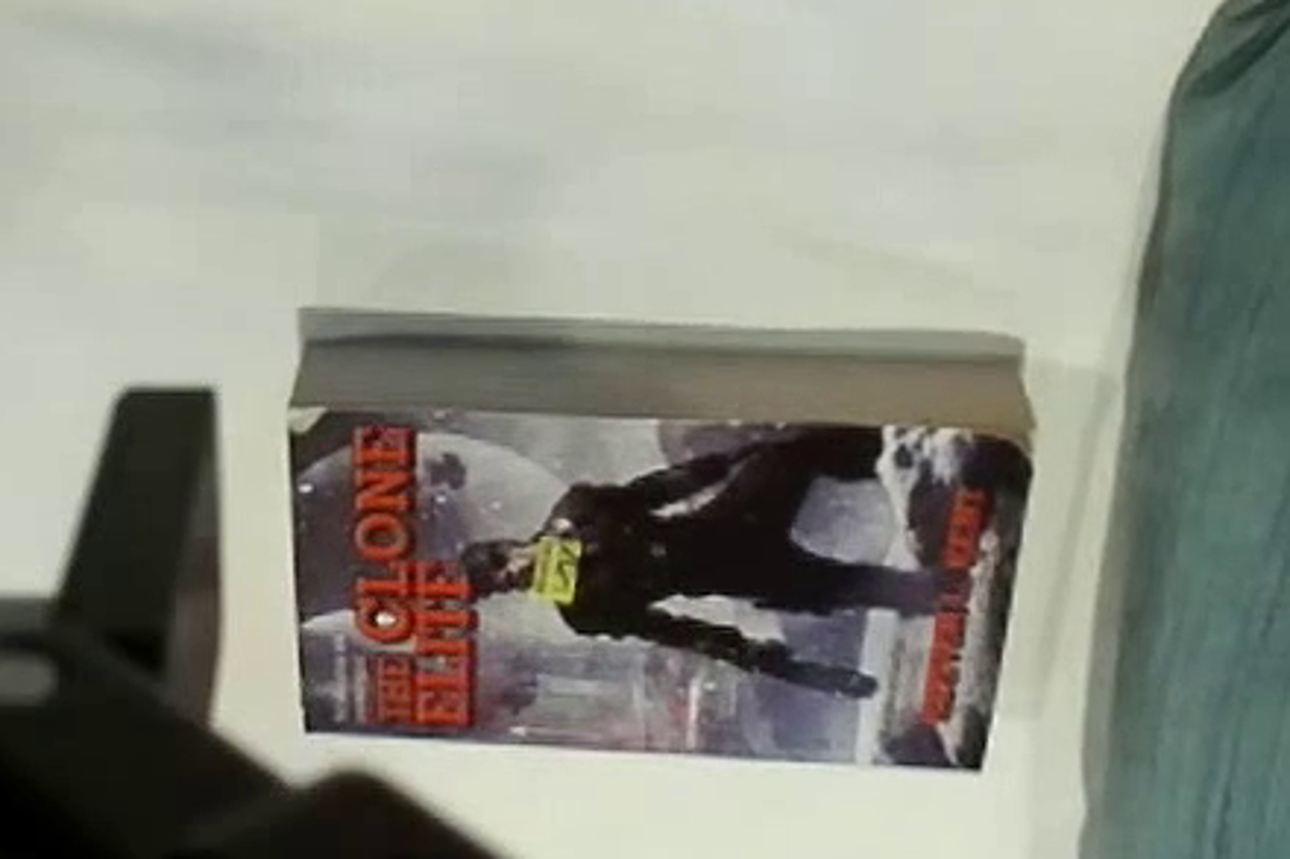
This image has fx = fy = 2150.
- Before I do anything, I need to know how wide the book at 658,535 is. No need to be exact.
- 11 centimetres
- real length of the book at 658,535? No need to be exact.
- 17 centimetres
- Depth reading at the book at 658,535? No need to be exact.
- 51 centimetres
